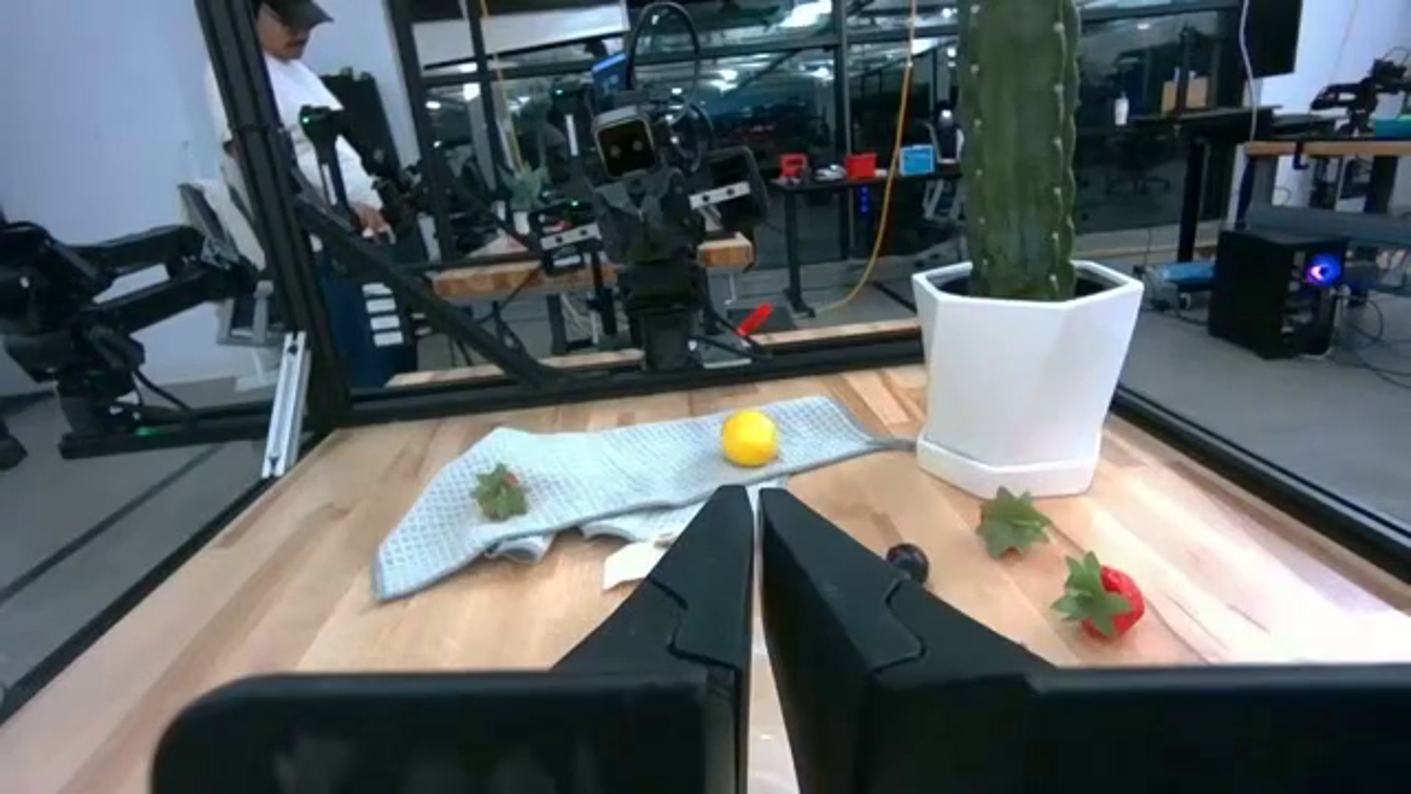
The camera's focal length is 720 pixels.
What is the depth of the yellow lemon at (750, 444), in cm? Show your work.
Actual size ≈ 4.3 cm
Edges: (750, 411), (750, 466)
Apparent size = 466 - 411 = 55 px
Distance = focal length × actual size / apparent size = 720 × 4.3 / 55 = 56.3 cm
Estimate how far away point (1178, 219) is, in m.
4.189
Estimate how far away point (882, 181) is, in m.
4.565
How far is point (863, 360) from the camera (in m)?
0.777
